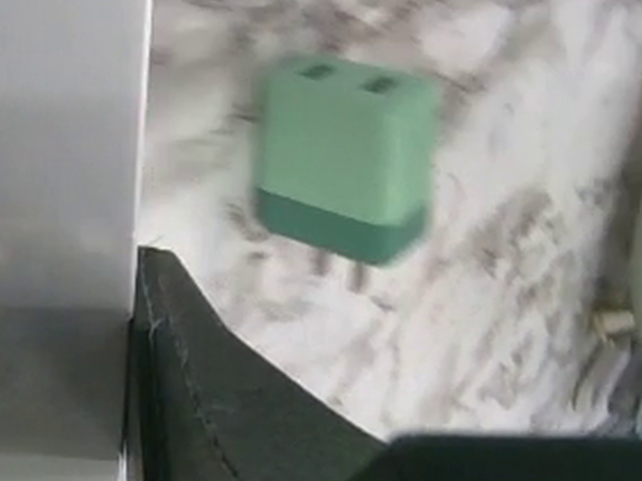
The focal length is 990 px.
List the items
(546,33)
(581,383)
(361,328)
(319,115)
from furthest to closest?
(581,383), (546,33), (361,328), (319,115)

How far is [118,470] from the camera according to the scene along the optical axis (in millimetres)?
141

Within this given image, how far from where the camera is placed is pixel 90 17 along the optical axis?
3.18 inches

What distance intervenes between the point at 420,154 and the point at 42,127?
182mm

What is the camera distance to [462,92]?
38.7 cm

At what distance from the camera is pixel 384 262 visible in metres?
0.267

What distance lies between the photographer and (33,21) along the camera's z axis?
0.262ft

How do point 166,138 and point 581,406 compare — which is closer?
point 166,138

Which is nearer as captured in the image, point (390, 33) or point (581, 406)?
point (390, 33)

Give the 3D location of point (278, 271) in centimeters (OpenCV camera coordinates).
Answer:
(-1.4, 0.9, 30.8)

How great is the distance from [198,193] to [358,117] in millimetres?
44

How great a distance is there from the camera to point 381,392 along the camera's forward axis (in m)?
0.413

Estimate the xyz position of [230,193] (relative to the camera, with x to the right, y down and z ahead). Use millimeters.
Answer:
(-25, -13, 269)

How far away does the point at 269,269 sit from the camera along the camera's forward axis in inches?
11.87

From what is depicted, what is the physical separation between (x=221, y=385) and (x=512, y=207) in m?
0.398

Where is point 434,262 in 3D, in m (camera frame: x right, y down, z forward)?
(0.042, 0.008, 0.417)

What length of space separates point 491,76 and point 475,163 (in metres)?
0.037

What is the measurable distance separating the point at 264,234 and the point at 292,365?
0.200 ft

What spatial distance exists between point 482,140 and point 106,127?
34.3 cm

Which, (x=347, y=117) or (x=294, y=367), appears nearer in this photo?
(x=347, y=117)

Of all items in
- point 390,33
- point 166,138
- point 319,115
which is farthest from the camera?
point 390,33

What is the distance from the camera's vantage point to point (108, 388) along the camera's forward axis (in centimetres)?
12.4

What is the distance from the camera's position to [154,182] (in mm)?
238
